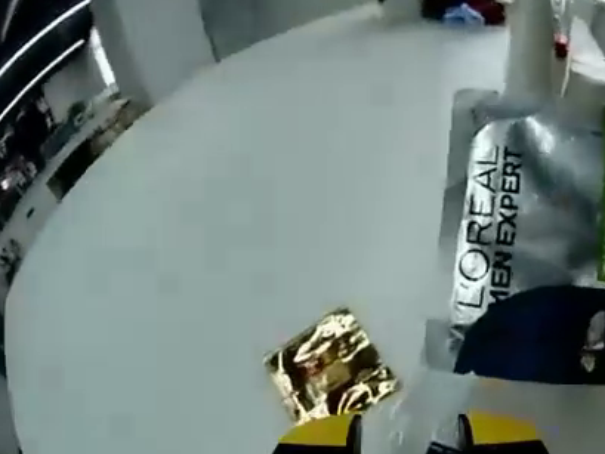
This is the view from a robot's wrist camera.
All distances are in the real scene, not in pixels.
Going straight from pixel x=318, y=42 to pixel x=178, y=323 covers 80 cm.
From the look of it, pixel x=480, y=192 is 11 cm from the camera.
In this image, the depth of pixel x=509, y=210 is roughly 10 cm.
